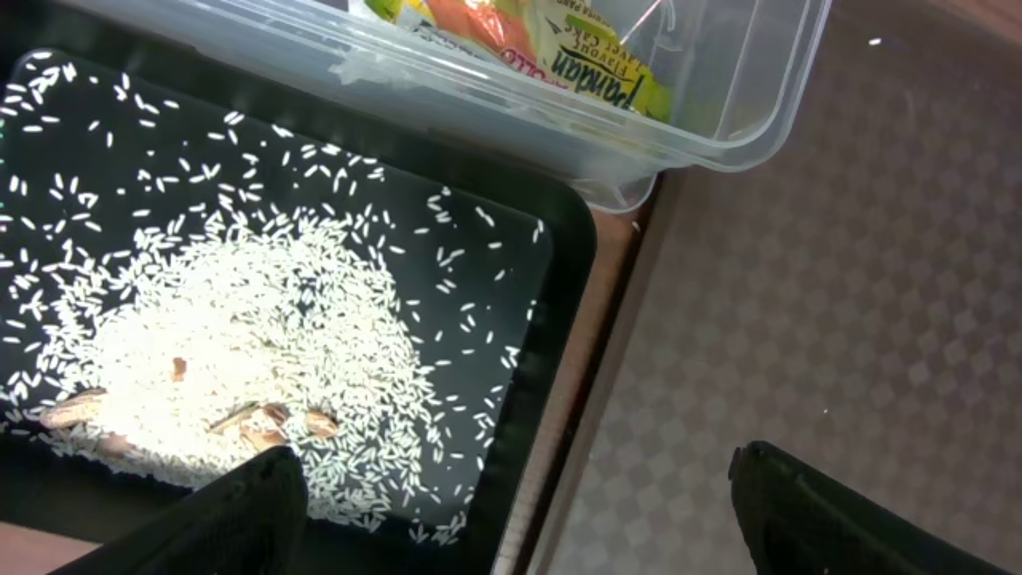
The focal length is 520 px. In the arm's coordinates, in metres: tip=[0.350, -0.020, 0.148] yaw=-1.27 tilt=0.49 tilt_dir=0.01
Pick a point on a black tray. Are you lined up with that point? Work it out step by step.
Black tray: pixel (66, 497)
Spot straight below the gripper: (464, 363)
Offset right in the image ≈ -0.167 m
Offset up in the image ≈ -0.054 m
Image right, in the arm's axes = (cos(yaw), sin(yaw)) = (cos(-1.27), sin(-1.27)) = (0.296, -0.955)
Image up, in the arm's axes = (-sin(yaw), cos(yaw)) = (0.955, 0.296)
Move = offset right × image right + offset up × image up = -0.167 × (0.296, -0.955) + (-0.054) × (0.955, 0.296) = (-0.101, 0.144) m
Target = tip + move = (0.350, -0.020) + (-0.101, 0.144) = (0.249, 0.124) m
Distance to move = √((-0.101)² + 0.144²) = 0.176 m
Lined up (within 0.02 m)? 0.176 ≥ 0.02, so no
